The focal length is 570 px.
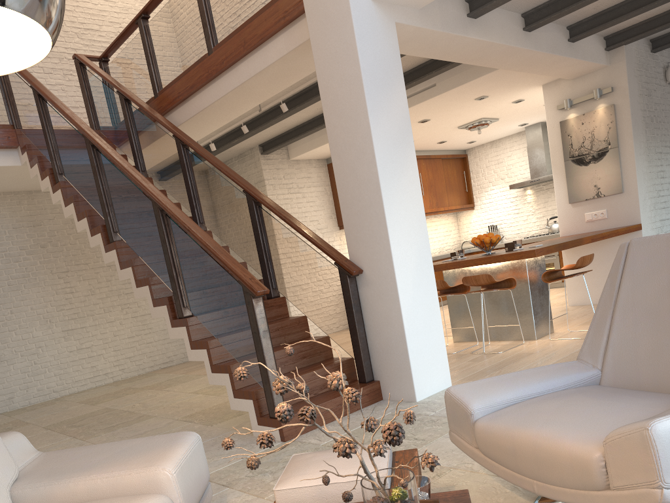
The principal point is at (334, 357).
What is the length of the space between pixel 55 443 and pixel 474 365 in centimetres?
387

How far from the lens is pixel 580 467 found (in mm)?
1804

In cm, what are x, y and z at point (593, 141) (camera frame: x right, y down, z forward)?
(310, -259, 685)

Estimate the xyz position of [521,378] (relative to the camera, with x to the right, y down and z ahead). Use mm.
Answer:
(809, 91, 2471)

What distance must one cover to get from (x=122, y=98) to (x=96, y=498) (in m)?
5.44

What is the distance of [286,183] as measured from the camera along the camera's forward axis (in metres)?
8.83

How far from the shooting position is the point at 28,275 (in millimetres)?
7830

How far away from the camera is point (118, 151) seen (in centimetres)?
725

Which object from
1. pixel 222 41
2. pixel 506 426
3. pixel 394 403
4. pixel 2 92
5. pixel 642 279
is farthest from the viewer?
pixel 2 92

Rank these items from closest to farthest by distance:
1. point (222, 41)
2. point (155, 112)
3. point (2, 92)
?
point (222, 41)
point (155, 112)
point (2, 92)

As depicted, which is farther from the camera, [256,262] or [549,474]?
[256,262]

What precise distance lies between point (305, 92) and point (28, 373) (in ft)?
17.1

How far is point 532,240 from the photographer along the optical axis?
997cm

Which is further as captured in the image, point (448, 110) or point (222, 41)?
point (448, 110)

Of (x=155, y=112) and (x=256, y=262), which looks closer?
(x=256, y=262)

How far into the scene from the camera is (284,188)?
28.9 feet

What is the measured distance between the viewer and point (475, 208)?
1135 centimetres

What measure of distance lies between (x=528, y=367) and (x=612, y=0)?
364 centimetres

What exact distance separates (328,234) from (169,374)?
11.3ft

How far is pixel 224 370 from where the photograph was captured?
4.27 meters

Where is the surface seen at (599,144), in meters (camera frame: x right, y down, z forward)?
(3.16, -2.54, 6.80)

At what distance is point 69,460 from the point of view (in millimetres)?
2471

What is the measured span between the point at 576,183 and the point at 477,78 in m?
1.88
